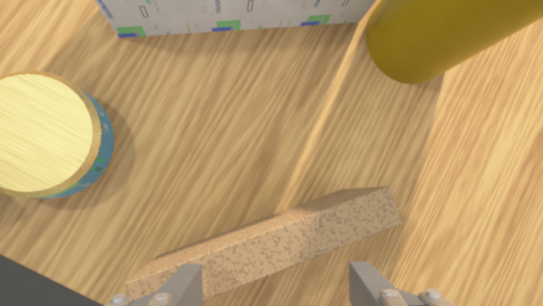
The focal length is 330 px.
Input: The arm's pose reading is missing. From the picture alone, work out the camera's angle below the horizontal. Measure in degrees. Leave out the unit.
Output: 79
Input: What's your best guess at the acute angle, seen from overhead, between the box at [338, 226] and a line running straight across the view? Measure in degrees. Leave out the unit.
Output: 19
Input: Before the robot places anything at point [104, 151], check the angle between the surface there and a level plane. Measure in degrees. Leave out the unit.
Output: 90
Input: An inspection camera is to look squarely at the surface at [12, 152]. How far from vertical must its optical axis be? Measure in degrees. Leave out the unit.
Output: 0
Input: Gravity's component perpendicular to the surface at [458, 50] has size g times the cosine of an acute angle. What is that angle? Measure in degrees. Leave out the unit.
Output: 90
